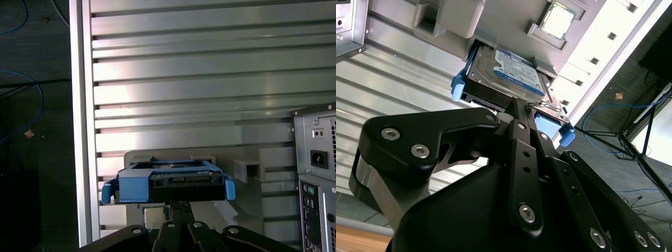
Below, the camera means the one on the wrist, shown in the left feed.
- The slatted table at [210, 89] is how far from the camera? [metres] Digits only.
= 0.340
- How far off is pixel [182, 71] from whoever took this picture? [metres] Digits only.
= 0.342
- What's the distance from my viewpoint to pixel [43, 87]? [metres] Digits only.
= 1.151
